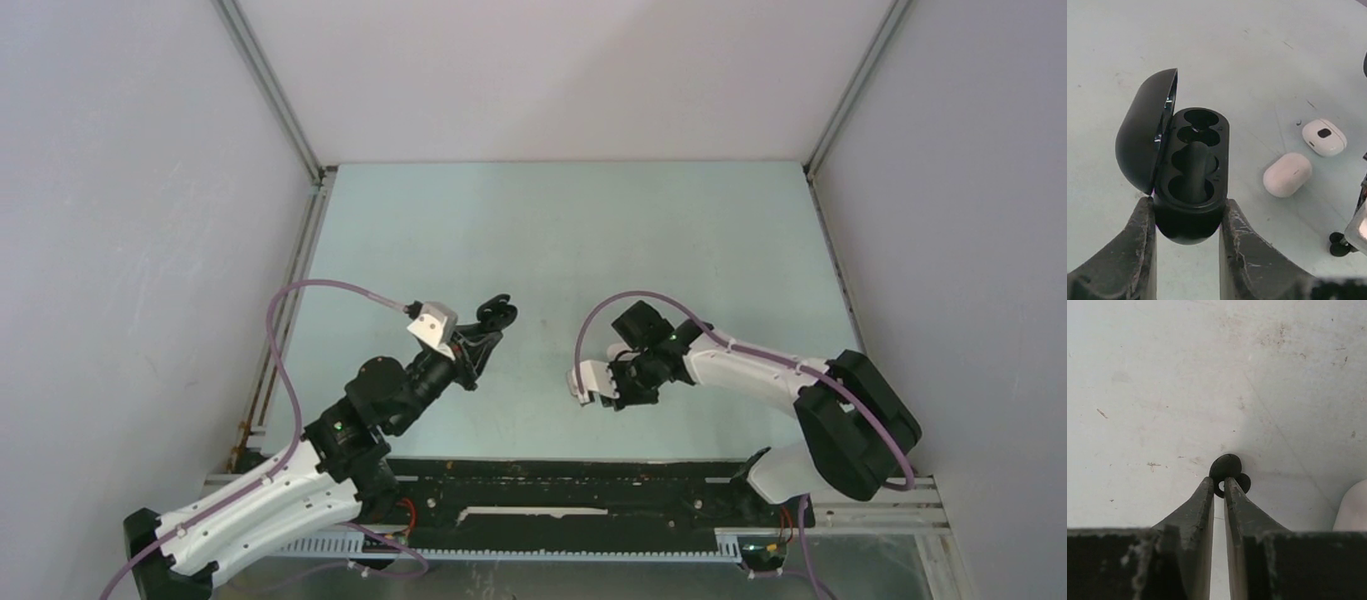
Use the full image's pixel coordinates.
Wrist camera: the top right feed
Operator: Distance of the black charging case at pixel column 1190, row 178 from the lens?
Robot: The black charging case at pixel column 1190, row 178 sits about 4.8 inches away.
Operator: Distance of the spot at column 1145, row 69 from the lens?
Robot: The spot at column 1145, row 69 sits about 21.3 inches away.
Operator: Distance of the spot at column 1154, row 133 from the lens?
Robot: The spot at column 1154, row 133 sits about 4.8 inches away.
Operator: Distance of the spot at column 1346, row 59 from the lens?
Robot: The spot at column 1346, row 59 sits about 25.2 inches away.
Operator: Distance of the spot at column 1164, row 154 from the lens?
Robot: The spot at column 1164, row 154 sits about 5.1 inches away.
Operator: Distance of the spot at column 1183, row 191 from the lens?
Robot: The spot at column 1183, row 191 sits about 4.7 inches away.
